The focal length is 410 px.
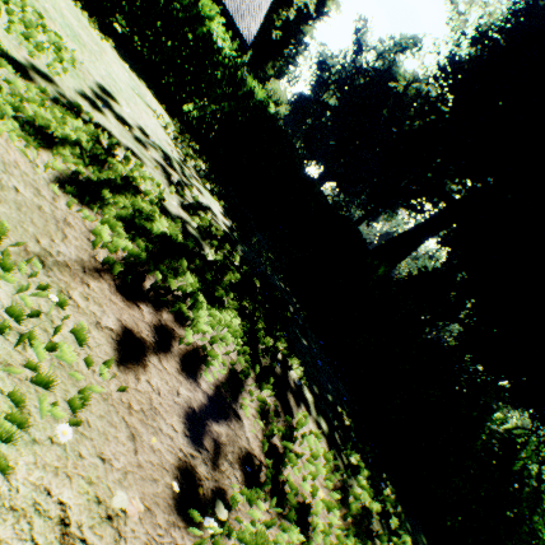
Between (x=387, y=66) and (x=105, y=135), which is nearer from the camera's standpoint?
(x=105, y=135)

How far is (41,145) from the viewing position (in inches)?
132

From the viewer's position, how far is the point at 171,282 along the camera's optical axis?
3.76 m

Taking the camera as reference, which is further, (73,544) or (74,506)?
(74,506)

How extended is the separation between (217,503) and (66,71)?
5.37 meters

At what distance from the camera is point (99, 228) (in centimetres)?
325

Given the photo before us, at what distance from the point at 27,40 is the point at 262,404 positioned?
4911 millimetres

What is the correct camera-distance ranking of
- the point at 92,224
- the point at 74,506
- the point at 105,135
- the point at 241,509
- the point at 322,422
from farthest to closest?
the point at 322,422, the point at 105,135, the point at 92,224, the point at 241,509, the point at 74,506

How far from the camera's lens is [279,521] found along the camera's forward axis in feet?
9.11

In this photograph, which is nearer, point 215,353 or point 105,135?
point 215,353

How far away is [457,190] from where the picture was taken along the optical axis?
44.9 metres

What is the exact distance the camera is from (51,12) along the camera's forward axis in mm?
6366

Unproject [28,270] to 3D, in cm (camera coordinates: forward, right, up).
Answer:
(223, -140, 1)

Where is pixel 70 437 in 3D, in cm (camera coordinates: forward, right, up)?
(162, -88, -71)

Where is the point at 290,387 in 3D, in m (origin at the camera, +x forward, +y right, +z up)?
(4.96, 0.21, -1.45)

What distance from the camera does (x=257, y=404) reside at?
387cm

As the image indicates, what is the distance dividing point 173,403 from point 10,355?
48.2 inches

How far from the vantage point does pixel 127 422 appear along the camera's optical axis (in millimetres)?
2091

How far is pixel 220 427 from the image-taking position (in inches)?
119

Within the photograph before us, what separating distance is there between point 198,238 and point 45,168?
8.09 ft

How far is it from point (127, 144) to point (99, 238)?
2.91 meters

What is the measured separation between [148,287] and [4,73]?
2.41 metres

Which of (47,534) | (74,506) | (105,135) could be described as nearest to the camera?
(47,534)
